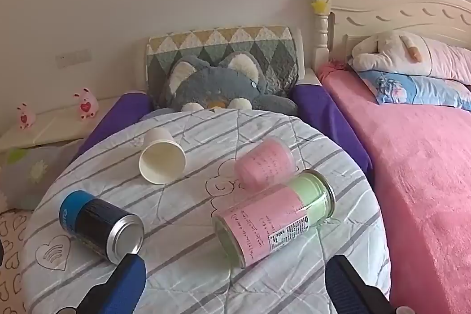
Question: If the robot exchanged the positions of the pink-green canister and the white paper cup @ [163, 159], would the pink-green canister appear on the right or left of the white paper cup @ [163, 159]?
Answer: left

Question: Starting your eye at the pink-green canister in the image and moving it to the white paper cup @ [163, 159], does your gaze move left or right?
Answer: left

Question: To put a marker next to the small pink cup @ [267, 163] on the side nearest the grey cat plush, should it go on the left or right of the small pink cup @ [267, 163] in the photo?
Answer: left

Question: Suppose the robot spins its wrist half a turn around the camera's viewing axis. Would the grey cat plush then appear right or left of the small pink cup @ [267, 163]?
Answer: right

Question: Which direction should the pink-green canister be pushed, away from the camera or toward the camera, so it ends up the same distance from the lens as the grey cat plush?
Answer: away from the camera

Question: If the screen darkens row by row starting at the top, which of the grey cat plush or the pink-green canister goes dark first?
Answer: the grey cat plush

